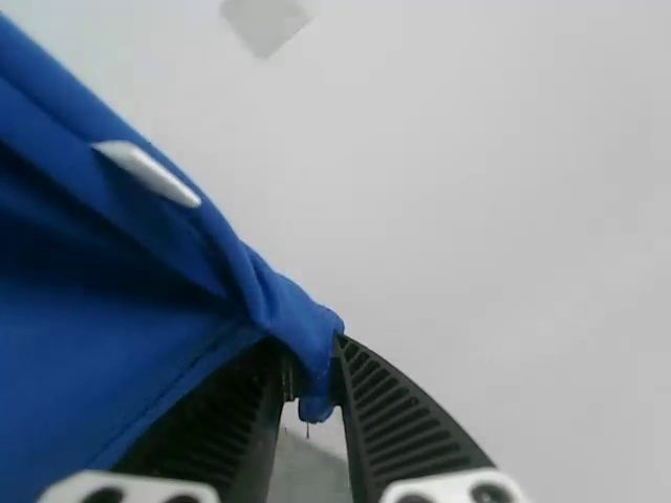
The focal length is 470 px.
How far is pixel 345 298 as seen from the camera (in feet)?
1.72

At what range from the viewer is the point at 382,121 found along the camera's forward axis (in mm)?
466

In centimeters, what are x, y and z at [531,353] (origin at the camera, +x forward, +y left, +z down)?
(51.5, -20.0, 11.1)

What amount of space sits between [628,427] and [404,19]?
49.2 centimetres

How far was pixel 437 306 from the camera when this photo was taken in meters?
0.52

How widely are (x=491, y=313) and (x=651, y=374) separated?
18.3 centimetres

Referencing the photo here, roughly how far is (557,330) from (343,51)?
363mm

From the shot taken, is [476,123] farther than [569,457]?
No

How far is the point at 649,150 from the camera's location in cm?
45.4

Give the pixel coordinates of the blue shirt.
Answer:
[115, 313]

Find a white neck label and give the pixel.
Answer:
(147, 173)

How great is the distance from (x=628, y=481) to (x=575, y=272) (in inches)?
10.25

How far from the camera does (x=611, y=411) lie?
0.52 metres

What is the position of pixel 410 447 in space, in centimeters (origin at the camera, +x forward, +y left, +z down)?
(8.6, -1.2, 3.6)

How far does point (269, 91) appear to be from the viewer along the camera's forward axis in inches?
18.87

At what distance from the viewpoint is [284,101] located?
1.573 ft

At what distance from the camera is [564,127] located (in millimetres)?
458
